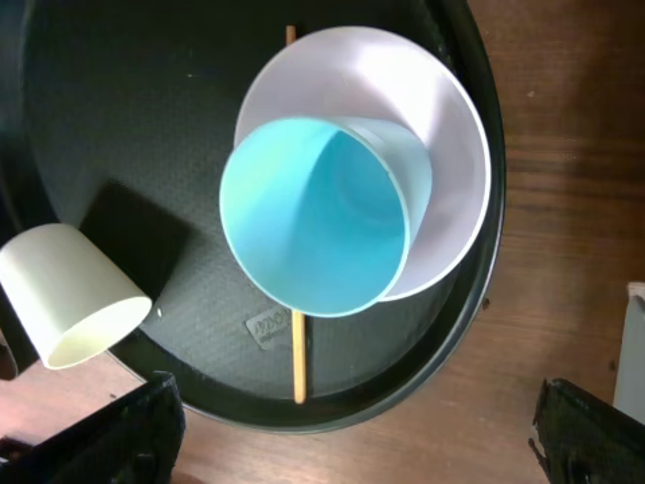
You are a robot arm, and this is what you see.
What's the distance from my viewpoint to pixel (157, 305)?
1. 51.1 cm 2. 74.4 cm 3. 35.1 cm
3
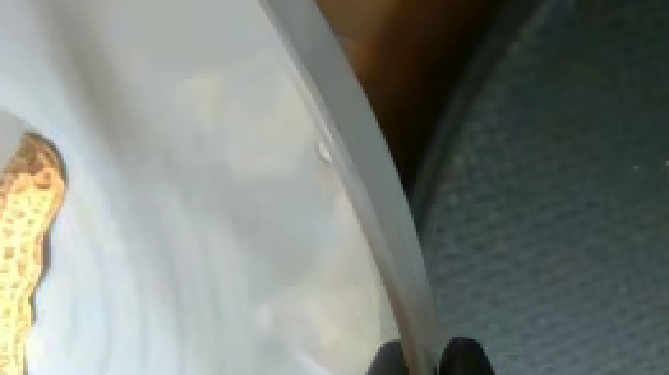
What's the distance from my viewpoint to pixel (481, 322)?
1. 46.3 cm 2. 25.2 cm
2
